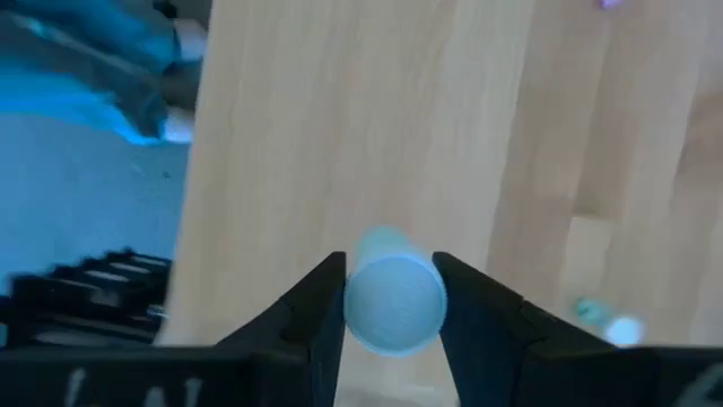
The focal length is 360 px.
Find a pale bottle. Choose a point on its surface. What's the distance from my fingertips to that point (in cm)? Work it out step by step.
Where the fingertips would meet: pixel (394, 263), depth ~ 10.9 cm
Pale bottle: pixel (393, 300), depth ~ 8.2 cm
Forward = object depth - fingertip depth = 8.2 - 10.9 = -2.7 cm
Right of the fingertips ~ -0.3 cm
Down from the fingertips ~ 0.4 cm
Distance = sqrt(forward**2 + right**2 + down**2) = sqrt((-2.7)**2 + (-0.3)**2 + 0.4**2) = 2.7 cm
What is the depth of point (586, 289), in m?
0.36
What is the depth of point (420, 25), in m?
0.22
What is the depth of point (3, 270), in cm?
127.7
